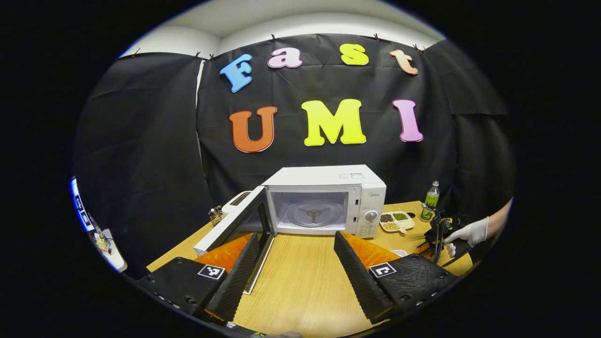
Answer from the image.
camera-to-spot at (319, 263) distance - 14.7 in
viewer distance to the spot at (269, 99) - 29.8 in
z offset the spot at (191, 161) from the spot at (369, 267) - 27.4 in
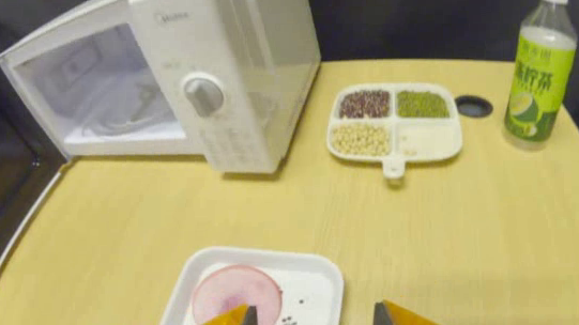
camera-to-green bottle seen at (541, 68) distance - 9.9 in
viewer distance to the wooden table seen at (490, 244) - 10.0 in
